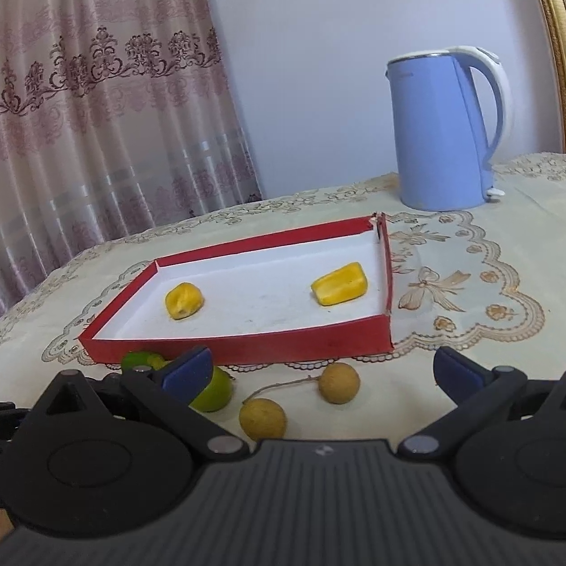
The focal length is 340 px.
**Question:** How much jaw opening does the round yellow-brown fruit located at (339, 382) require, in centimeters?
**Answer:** 2.5 cm, roughly.

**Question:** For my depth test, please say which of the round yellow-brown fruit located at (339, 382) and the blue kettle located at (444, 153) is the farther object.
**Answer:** Probably the blue kettle.

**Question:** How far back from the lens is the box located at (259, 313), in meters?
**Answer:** Its depth is about 0.319 m.

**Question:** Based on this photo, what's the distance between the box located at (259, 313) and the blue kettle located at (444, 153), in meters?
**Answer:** 0.323 m

